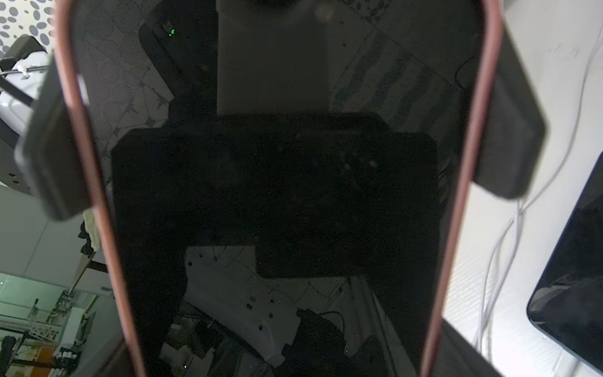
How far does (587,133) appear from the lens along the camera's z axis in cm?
32.0

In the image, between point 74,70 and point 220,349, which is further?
point 220,349

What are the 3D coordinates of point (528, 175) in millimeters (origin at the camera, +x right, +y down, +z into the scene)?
(39, -3, 65)

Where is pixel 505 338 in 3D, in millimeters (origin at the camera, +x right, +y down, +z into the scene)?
(171, 115, 330)

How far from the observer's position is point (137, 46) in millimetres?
61

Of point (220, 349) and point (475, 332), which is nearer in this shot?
point (220, 349)

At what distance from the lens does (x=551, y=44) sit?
0.367m

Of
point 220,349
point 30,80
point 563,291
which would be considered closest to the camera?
point 220,349

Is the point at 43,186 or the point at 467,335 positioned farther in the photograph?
the point at 467,335

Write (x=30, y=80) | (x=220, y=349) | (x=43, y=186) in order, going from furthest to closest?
1. (x=30, y=80)
2. (x=220, y=349)
3. (x=43, y=186)

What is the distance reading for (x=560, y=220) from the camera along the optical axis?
0.319m

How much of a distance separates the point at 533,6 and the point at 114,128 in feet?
1.578

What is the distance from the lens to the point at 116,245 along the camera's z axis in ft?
0.254

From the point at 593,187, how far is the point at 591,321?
0.310 feet

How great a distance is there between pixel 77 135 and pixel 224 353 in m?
0.062

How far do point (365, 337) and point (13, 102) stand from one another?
12.71 inches

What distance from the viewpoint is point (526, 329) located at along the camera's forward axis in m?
0.319

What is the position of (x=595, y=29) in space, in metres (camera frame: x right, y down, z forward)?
(0.278, -0.142, 0.337)

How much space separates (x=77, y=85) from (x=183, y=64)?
0.064 feet

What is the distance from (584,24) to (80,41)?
445 mm

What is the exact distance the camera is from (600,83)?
0.323 metres

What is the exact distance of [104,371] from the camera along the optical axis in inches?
3.24

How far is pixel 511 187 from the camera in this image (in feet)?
0.219
